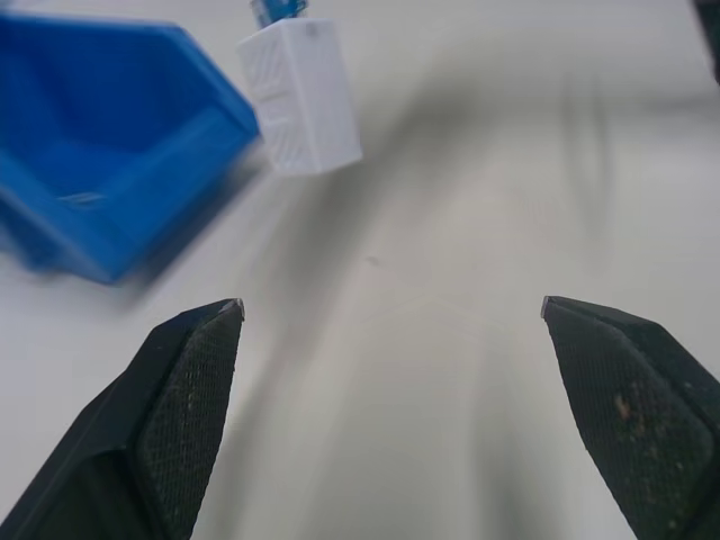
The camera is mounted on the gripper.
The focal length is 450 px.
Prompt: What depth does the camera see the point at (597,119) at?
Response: The point at (597,119) sits about 11.2 inches away.

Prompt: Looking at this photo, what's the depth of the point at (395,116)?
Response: I'd say 11.8 inches.

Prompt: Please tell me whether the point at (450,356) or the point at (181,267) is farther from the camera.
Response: My answer is the point at (181,267).

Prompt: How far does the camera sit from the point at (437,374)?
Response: Estimated at 6.3 inches.

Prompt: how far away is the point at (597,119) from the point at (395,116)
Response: roughly 5.2 inches

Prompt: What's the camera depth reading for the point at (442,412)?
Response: About 5.8 inches from the camera.

